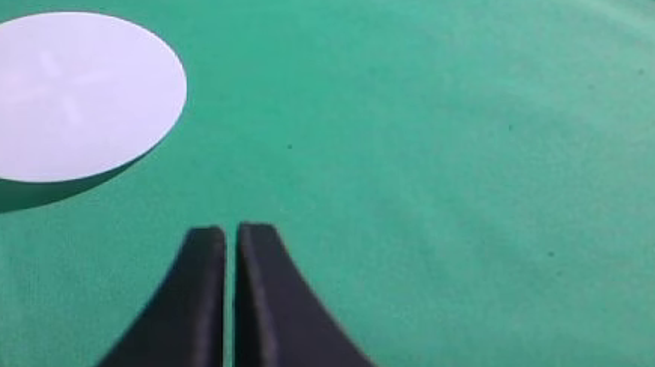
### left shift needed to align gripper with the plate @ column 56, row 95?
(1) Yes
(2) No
1

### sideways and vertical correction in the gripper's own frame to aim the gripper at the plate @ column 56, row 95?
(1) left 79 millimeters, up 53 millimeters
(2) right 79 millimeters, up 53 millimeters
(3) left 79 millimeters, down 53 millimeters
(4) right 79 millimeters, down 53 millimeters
3

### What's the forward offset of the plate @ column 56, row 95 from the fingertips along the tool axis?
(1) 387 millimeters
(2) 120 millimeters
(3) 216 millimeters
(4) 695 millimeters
3

